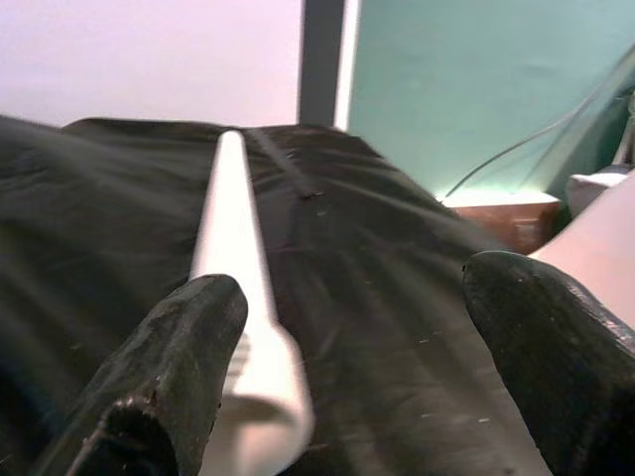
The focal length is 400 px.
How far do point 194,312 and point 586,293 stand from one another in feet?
0.234

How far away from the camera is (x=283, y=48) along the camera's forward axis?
546 millimetres

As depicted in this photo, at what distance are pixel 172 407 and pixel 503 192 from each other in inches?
36.00

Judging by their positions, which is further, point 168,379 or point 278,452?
point 278,452

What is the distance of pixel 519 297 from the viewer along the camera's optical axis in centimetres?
7.8

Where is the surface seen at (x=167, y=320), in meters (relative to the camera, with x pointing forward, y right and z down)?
(0.072, -0.027, 0.016)

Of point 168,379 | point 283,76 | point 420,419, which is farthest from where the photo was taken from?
point 283,76

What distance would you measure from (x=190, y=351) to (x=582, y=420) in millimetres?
63

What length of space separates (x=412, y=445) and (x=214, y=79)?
0.508 metres

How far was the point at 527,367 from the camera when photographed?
0.244ft

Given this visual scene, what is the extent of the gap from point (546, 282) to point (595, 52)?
3.285ft

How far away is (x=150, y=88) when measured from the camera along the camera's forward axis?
500 millimetres

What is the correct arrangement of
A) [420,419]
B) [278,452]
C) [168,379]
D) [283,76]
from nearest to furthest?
[168,379], [278,452], [420,419], [283,76]

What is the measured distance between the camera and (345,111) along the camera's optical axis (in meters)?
0.625

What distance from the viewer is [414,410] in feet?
0.478

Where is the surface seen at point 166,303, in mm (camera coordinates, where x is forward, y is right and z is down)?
(78, -30, 14)

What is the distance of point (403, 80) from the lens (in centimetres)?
64.6

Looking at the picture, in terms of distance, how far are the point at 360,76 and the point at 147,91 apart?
0.309 metres

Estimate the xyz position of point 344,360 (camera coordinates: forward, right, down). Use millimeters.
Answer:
(160, 10, 50)

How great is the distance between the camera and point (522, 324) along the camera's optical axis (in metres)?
0.076

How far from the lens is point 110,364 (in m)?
0.063

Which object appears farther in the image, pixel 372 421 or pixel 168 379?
pixel 372 421

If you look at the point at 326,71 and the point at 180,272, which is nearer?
the point at 180,272
